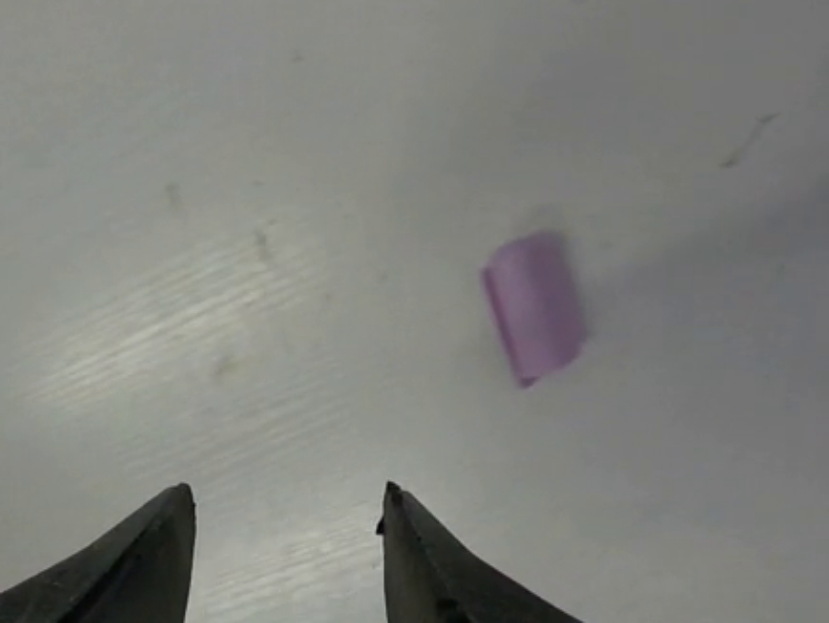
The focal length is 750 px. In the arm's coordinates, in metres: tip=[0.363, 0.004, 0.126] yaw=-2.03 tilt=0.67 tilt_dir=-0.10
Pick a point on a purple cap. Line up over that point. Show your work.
Purple cap: pixel (528, 274)
Going straight down, the gripper lands at: (392, 382)
Error right in the image ≈ 0.042 m
Error up in the image ≈ 0.037 m
Image right, in the arm's axes = (cos(yaw), sin(yaw)) = (cos(-2.03), sin(-2.03)) = (-0.443, -0.896)
Image up, in the arm's axes = (-sin(yaw), cos(yaw)) = (0.896, -0.443)
Move = error right * image right + error up * image up = 0.042 * (-0.443, -0.896) + 0.037 * (0.896, -0.443) = (0.015, -0.054) m
Goal = tip + move = (0.363, 0.004) + (0.015, -0.054) = (0.378, -0.050) m
Length of the move = sqrt(0.015^2 + (-0.054)^2) = 0.056 m
Lined up before moving (within 0.02 m)? 0.056 >= 0.02, so no
